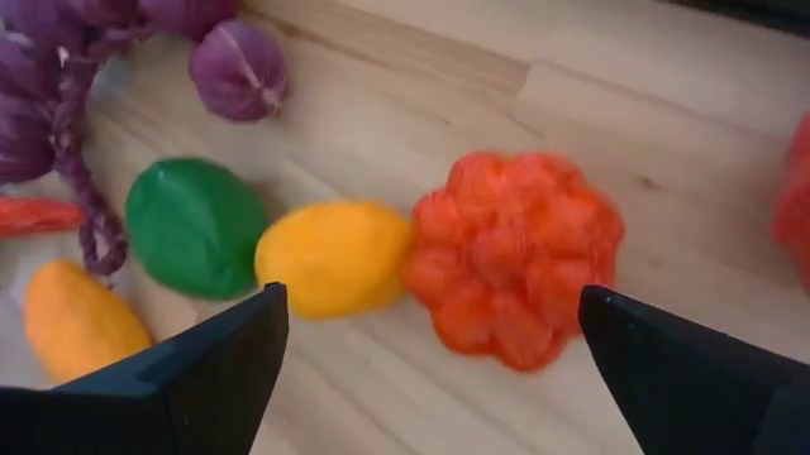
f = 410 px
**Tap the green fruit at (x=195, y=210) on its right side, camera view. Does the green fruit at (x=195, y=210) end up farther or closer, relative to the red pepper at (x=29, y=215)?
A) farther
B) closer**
B)

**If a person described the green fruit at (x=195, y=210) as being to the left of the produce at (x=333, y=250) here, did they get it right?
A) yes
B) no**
A)

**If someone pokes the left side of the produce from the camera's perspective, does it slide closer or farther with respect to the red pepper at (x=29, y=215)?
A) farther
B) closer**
A)

